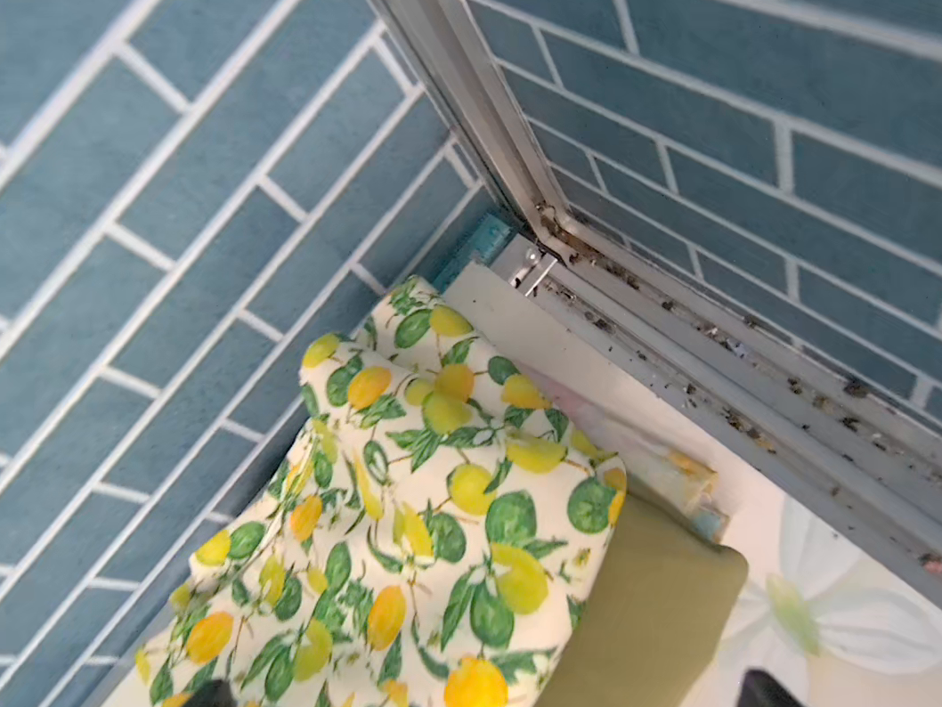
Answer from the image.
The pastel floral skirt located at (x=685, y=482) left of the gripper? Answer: nope
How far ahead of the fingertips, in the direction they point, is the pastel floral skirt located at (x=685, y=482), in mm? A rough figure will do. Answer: 156
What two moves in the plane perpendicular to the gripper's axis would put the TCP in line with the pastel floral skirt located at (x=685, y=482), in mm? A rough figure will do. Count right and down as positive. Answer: (96, 79)
